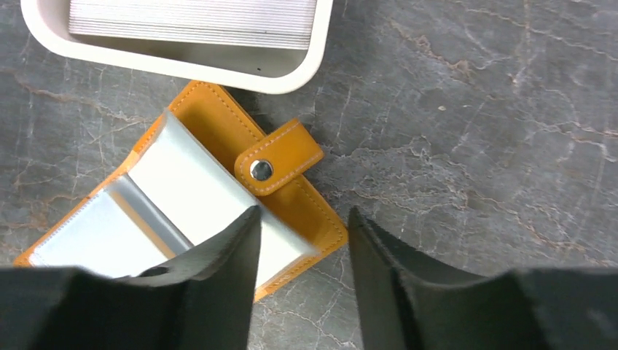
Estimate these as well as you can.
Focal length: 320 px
The 3D distance between the spot at pixel column 34, row 141 and the spot at pixel column 180, row 86 comes to nine centimetres.
Looking through the camera, the spot at pixel column 104, row 176 is about seventeen centimetres away.
Of the two, the spot at pixel column 34, row 141 and the spot at pixel column 192, row 162, the farther is the spot at pixel column 34, row 141.
Relative to the camera, the spot at pixel column 81, row 153 sits at a depth of seventeen centimetres.
Seen from the camera, the spot at pixel column 180, row 86 lies at a depth of sixteen centimetres.
The depth of the spot at pixel column 224, row 152 is fifteen centimetres.
The spot at pixel column 297, row 176 is at a depth of fifteen centimetres.
